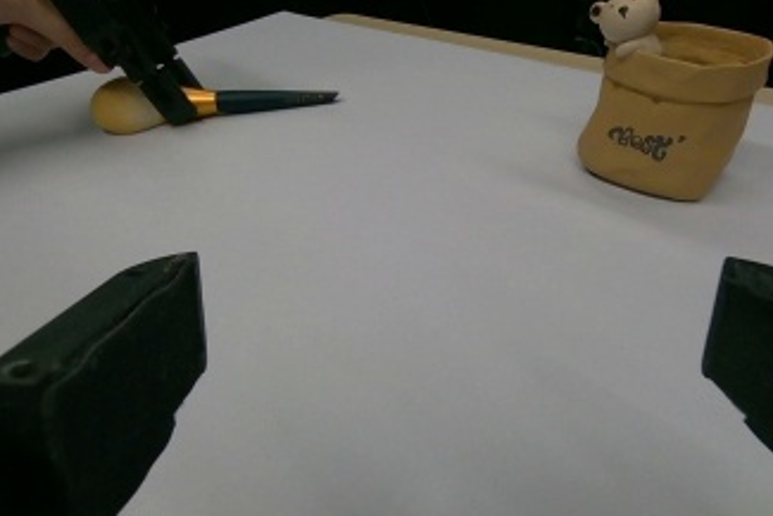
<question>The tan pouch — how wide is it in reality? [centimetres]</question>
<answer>7.2</answer>
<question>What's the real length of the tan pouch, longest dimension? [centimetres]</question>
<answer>10.1</answer>
